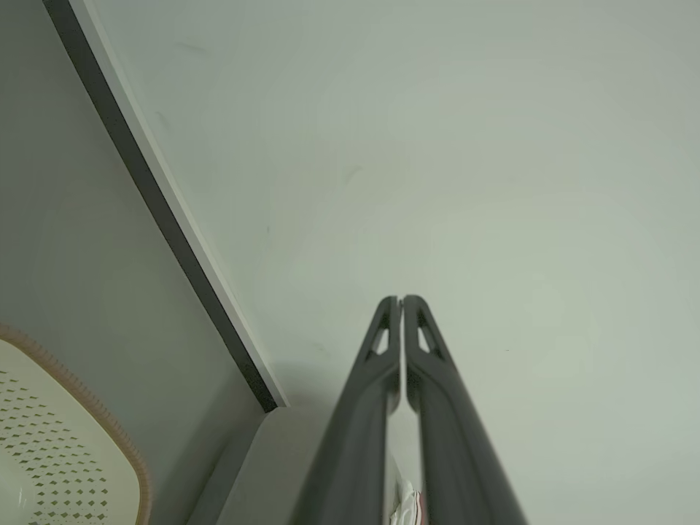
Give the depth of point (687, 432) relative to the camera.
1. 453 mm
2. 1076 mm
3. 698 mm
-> 3.
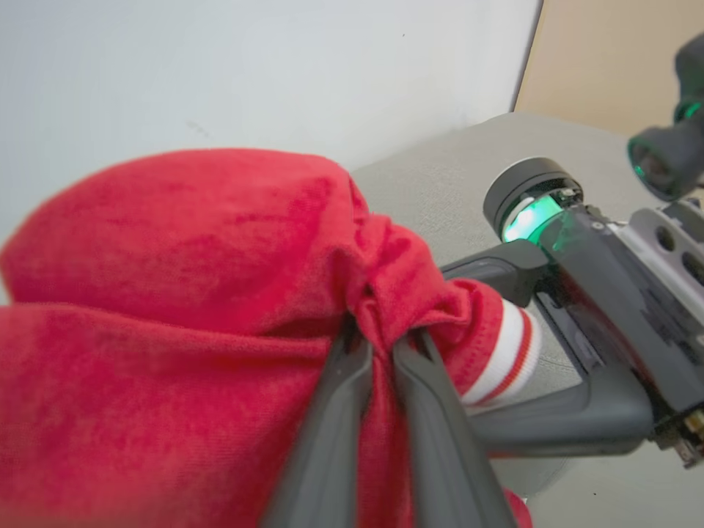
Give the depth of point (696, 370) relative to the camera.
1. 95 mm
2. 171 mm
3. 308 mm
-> 1.
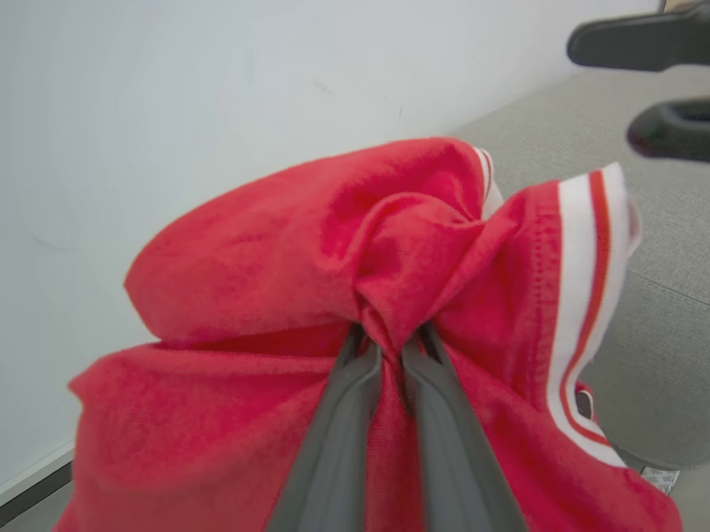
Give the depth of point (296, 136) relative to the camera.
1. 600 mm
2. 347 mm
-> 1.
